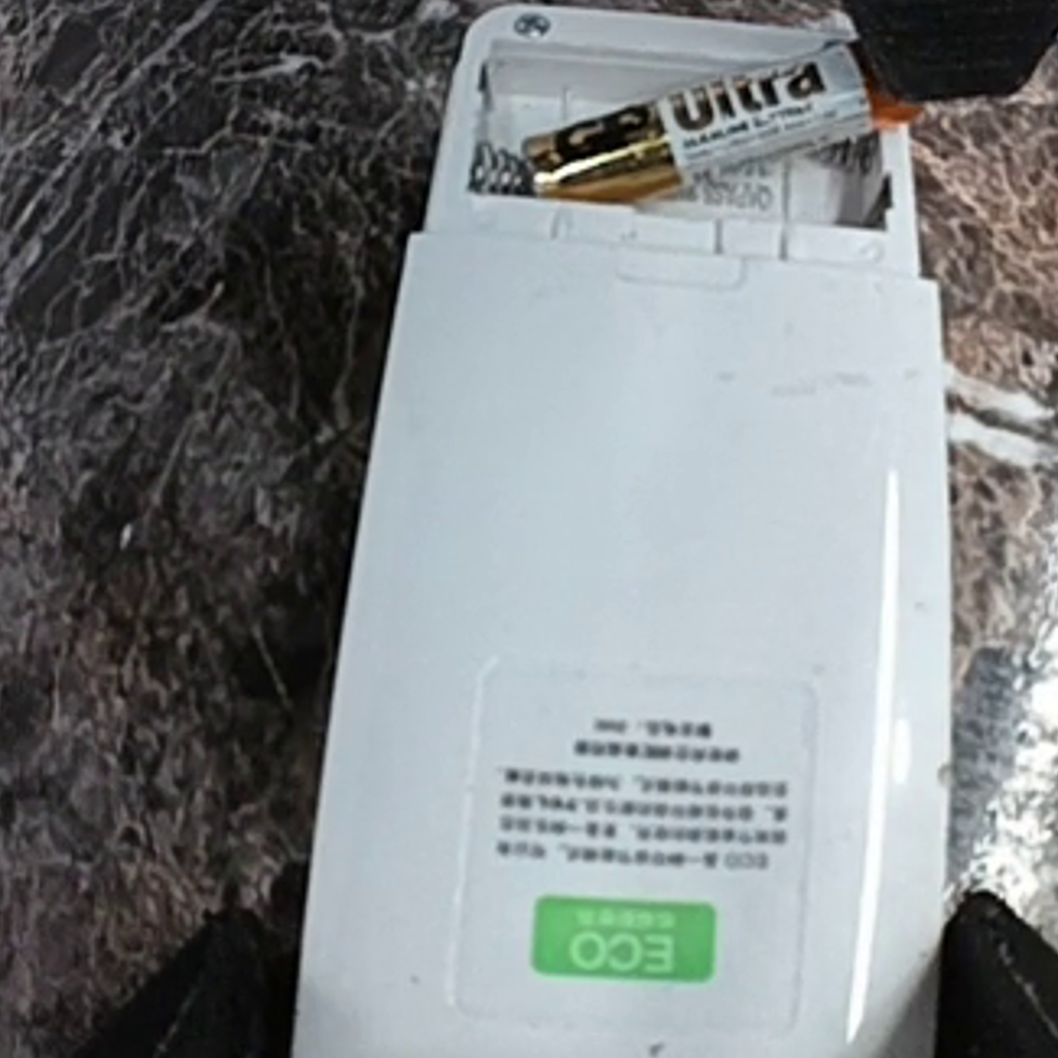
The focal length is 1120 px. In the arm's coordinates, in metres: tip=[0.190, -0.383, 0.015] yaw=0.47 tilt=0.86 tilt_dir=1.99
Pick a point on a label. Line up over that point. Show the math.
Label: at (642, 838)
Where the gripper would land: (611, 963)
Offset right in the picture ~ 0.001 m
Offset up in the picture ~ 0.012 m
Picture right, in the arm's axes = (cos(yaw), sin(yaw)) = (cos(0.47), sin(0.47)) = (0.892, 0.453)
Picture up, in the arm's axes = (-sin(yaw), cos(yaw)) = (-0.453, 0.892)
Move = offset right * picture right + offset up * picture up = 0.001 * (0.892, 0.453) + 0.012 * (-0.453, 0.892) = (-0.005, 0.011) m
Goal = tip + move = (0.190, -0.383) + (-0.005, 0.011) = (0.185, -0.372) m
Distance to move = sqrt((-0.005)**2 + 0.011**2) = 0.012 m
Lined up to begin with (within 0.02 m)? 0.012 < 0.02, so yes
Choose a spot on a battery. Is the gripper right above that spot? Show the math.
Battery: at (695, 125)
Where the gripper would land: (611, 963)
Offset right in the picture ~ 0.010 m
Offset up in the picture ~ 0.084 m
Picture right, in the arm's axes = (cos(yaw), sin(yaw)) = (cos(0.47), sin(0.47)) = (0.892, 0.453)
Picture up, in the arm's axes = (-sin(yaw), cos(yaw)) = (-0.453, 0.892)
Move = offset right * picture right + offset up * picture up = 0.010 * (0.892, 0.453) + 0.084 * (-0.453, 0.892) = (-0.029, 0.079) m
Goal = tip + move = (0.190, -0.383) + (-0.029, 0.079) = (0.161, -0.304) m
Distance to move = sqrt((-0.029)**2 + 0.079**2) = 0.084 m
Lined up (within 0.02 m)? 0.084 >= 0.02, so no
